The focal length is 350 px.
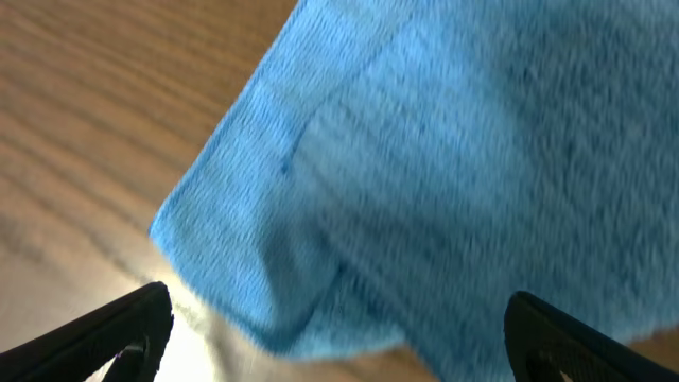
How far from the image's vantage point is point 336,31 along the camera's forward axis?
0.460 ft

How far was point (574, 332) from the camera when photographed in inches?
2.70

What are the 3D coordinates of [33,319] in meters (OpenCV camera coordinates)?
(-0.122, 0.053, 0.138)

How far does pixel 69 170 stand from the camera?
142 mm

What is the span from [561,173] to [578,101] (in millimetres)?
29

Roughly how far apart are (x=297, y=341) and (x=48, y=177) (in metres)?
0.12

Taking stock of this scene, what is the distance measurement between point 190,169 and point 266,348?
7.5 centimetres

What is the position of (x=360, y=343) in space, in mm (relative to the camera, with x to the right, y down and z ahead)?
(9, 58, 129)

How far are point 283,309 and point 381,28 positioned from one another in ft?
0.39

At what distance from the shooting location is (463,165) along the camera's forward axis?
13.1 centimetres

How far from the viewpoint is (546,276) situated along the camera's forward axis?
12.6 centimetres

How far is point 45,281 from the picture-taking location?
0.14 meters

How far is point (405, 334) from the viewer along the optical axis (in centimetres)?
12.7

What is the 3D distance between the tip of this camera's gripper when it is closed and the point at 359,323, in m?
0.04

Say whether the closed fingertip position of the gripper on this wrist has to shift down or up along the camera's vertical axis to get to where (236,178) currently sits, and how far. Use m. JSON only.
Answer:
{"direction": "up", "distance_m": 0.039}

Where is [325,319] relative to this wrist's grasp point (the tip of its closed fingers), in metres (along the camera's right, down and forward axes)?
(-0.004, 0.014, 0.035)

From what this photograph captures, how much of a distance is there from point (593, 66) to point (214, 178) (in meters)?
0.15

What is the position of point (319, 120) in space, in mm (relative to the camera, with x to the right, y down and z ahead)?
(-7, -28, 138)

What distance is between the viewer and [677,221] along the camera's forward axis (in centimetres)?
12.5

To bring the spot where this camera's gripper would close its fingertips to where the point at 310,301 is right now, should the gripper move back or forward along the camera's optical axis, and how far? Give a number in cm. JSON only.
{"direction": "forward", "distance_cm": 3.6}

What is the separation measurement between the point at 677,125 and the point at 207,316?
195 millimetres

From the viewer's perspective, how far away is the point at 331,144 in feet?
0.45
